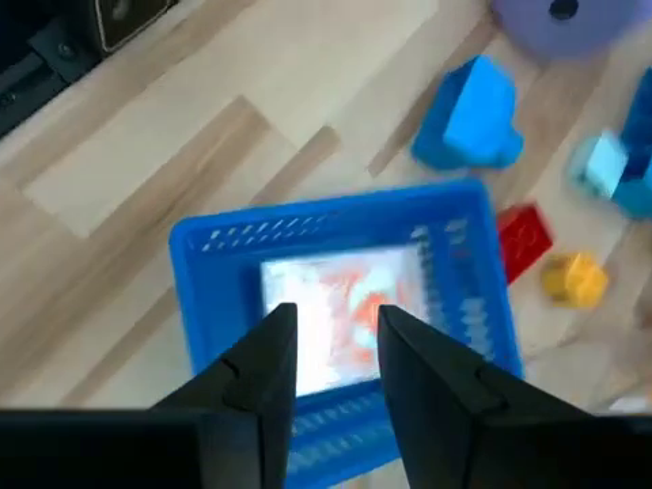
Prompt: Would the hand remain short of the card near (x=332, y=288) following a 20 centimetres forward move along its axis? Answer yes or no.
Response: no

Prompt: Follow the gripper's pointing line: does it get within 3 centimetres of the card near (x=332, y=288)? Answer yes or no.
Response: no

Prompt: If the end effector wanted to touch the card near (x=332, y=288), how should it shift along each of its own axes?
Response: 0.6 centimetres to the right, 4.0 centimetres down, 10.3 centimetres forward

